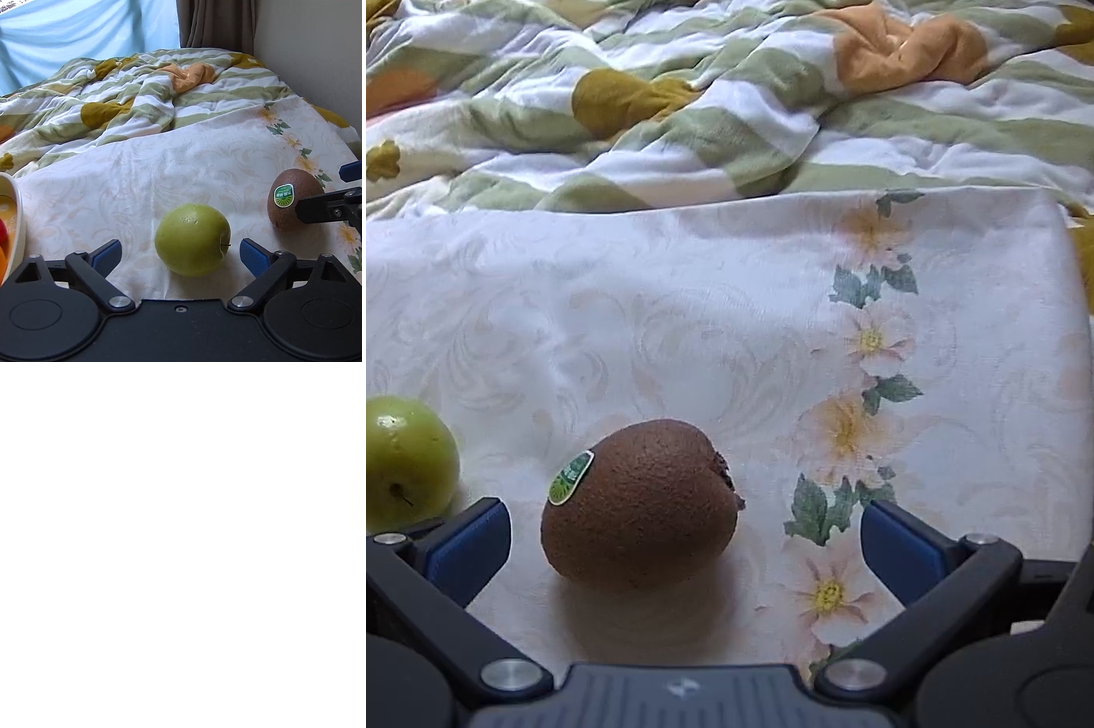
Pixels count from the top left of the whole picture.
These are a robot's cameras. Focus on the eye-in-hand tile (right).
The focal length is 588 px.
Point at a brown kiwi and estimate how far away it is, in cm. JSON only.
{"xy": [639, 503], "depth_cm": 16.0}
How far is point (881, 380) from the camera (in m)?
0.205
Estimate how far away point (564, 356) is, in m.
0.242
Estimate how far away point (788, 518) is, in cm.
18.6
